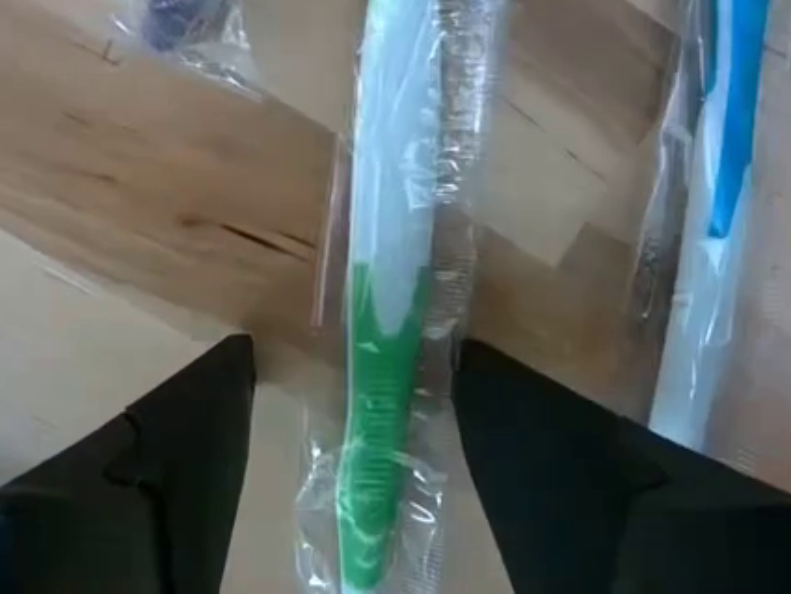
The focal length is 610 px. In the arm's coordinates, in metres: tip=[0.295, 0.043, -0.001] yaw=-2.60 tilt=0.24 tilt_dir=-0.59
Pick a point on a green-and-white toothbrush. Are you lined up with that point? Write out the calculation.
Green-and-white toothbrush: pixel (397, 118)
Spot straight below the gripper: (369, 371)
Offset right in the image ≈ 0.004 m
Offset up in the image ≈ 0.043 m
Image right, in the arm's axes = (cos(yaw), sin(yaw)) = (cos(-2.60), sin(-2.60)) = (-0.857, -0.516)
Image up, in the arm's axes = (-sin(yaw), cos(yaw)) = (0.516, -0.857)
Move = offset right · image right + offset up · image up = 0.004 · (-0.857, -0.516) + 0.043 · (0.516, -0.857) = (0.019, -0.039) m
New position = tip + move = (0.295, 0.043) + (0.019, -0.039) = (0.314, 0.004) m
Length of the move = √(0.019² + (-0.039)²) = 0.043 m
Lined up (within 0.02 m)? 0.043 ≥ 0.02, so no
